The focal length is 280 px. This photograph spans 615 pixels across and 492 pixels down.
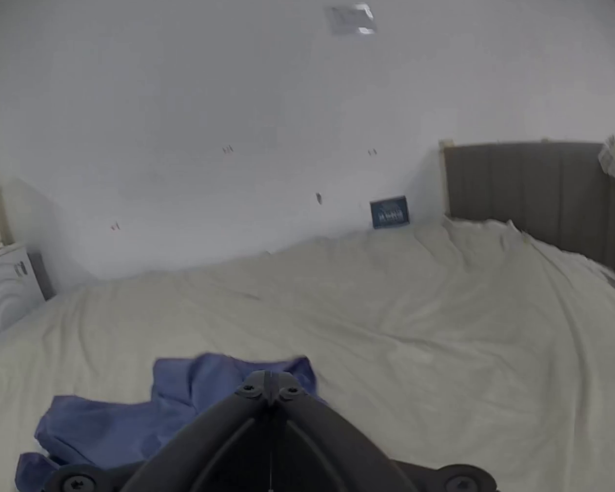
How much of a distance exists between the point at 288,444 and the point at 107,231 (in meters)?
1.434

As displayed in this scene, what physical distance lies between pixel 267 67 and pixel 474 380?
1.239 metres

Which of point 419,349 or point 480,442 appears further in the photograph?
point 419,349

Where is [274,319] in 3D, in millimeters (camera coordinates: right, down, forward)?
(-68, 159, 580)

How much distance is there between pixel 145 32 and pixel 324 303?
55.01 inches

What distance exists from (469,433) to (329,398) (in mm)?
200

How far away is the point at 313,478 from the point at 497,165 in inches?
39.10

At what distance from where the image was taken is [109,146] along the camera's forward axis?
1.020m

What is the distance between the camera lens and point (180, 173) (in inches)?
43.10

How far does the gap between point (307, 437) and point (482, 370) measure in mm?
393

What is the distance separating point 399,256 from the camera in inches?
31.44

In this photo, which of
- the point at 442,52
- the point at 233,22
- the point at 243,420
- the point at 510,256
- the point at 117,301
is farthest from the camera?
the point at 442,52

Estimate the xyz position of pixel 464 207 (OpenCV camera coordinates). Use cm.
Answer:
(63.1, -15.4, 100.1)

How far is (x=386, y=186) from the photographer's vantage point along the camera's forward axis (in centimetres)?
119.6

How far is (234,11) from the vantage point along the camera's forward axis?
924 millimetres

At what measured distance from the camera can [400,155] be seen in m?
1.167

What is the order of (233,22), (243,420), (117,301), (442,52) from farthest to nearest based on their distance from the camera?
(442,52)
(233,22)
(117,301)
(243,420)

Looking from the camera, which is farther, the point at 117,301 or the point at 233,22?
the point at 233,22

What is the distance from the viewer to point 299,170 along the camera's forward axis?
1.145 meters

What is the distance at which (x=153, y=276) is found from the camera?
1.051 m

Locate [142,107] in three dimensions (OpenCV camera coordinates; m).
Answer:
(-0.722, -0.638, 0.996)

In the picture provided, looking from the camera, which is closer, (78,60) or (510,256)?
(510,256)

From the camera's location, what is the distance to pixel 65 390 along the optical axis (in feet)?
1.193
